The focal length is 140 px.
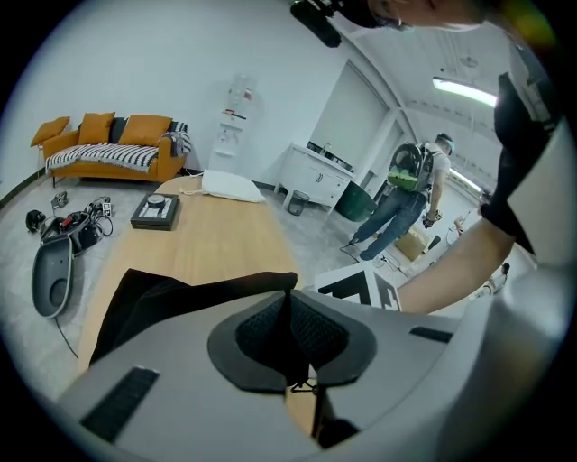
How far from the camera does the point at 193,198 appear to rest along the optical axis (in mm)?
457

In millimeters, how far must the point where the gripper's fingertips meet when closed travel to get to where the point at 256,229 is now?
374

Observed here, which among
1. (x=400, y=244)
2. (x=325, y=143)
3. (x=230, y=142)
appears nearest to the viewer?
(x=230, y=142)

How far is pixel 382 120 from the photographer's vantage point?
2.106m

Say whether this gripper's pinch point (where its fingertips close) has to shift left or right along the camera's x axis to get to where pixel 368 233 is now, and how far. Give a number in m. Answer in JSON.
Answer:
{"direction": "right", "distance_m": 0.972}

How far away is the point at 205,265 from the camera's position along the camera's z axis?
282mm

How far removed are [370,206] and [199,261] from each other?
2.789 meters

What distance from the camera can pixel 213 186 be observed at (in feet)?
1.719

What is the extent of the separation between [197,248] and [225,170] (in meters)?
1.321

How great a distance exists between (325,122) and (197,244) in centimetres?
241.1

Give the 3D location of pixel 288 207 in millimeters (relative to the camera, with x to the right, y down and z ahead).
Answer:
(7, -250, 1746)

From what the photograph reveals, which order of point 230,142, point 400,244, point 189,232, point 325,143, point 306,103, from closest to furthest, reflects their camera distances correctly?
point 189,232 < point 230,142 < point 306,103 < point 325,143 < point 400,244

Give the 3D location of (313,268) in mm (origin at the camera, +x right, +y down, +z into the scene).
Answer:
(213, 340, 1084)

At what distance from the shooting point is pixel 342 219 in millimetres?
2361

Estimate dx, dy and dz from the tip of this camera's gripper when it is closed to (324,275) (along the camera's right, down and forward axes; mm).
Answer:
(28, -5, 19)

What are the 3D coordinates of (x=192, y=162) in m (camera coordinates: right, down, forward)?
(-1.178, -0.800, 1.397)

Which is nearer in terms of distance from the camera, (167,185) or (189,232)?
(189,232)

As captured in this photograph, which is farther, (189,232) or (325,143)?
(325,143)

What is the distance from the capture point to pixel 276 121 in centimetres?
147.5

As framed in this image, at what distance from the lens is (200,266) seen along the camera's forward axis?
27.4 cm

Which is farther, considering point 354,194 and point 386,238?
point 354,194

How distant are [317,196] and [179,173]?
1886 millimetres

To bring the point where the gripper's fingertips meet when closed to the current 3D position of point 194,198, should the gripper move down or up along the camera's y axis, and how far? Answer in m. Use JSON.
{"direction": "up", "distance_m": 0.161}

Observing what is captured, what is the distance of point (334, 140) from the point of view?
2073 millimetres

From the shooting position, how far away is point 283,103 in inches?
53.16

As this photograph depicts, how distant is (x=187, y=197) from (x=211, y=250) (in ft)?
0.928

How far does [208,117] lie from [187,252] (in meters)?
1.698
